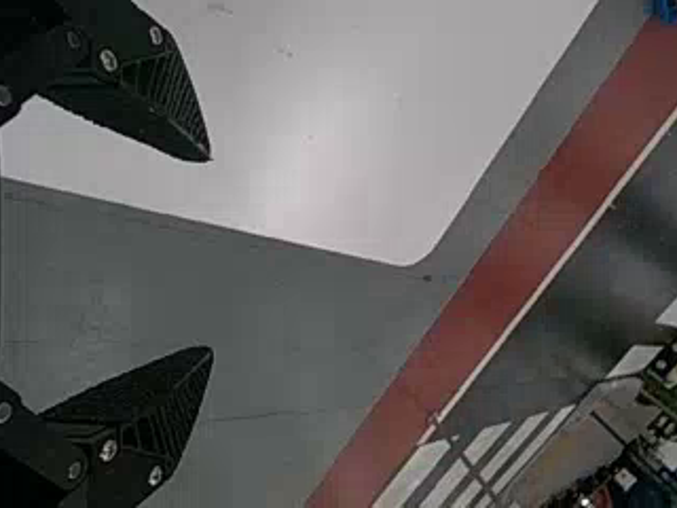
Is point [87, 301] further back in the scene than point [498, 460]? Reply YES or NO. NO
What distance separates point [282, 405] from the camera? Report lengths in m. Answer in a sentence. Point [282, 405] sits about 2.00 m away.
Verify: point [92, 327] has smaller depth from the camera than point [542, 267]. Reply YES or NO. YES
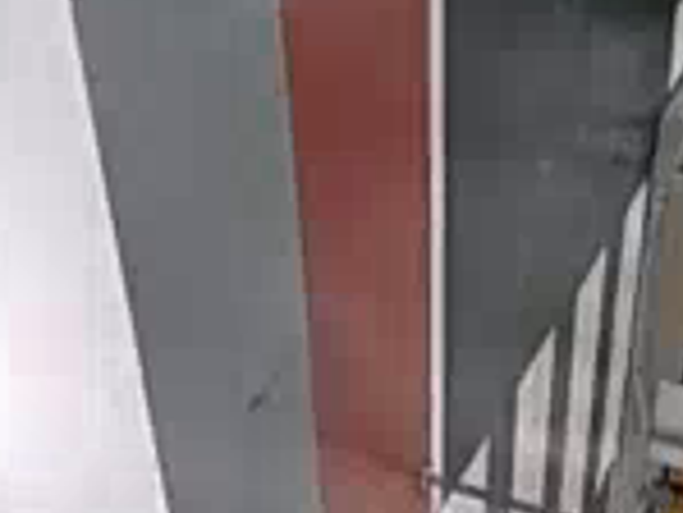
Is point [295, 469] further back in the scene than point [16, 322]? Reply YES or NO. YES
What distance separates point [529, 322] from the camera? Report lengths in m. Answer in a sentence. Point [529, 322] sits about 4.71 m away.
